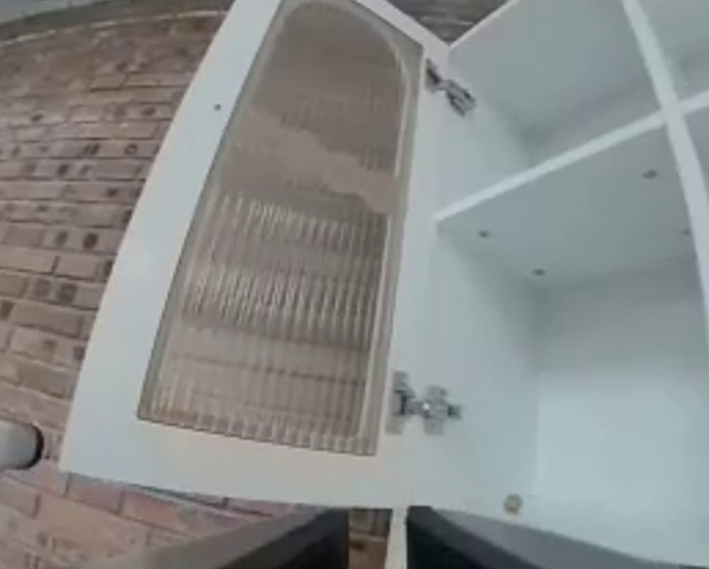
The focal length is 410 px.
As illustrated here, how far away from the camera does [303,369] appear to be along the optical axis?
0.356 metres

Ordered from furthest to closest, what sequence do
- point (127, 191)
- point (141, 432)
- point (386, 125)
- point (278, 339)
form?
1. point (127, 191)
2. point (386, 125)
3. point (278, 339)
4. point (141, 432)

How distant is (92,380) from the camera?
26.6 centimetres

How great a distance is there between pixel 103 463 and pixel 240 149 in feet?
0.934

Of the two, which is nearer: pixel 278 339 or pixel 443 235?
pixel 278 339

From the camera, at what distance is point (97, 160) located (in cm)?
88.8

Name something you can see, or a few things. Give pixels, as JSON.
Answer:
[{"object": "white cabinet", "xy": [702, 292]}]

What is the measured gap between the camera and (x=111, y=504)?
0.610m

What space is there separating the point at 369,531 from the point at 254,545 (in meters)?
0.603

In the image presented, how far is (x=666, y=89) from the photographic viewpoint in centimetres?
27.5

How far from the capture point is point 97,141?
2.994 feet

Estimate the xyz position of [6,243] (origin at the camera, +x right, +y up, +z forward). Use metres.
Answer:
(-0.819, 0.104, 0.821)

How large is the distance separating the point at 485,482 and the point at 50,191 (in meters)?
1.079

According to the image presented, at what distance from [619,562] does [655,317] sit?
48.4cm

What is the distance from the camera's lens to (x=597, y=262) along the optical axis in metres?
0.482

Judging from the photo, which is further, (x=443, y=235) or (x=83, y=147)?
(x=83, y=147)

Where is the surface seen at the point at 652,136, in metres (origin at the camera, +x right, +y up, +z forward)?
(0.246, 0.126, 0.289)

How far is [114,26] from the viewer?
1111 mm
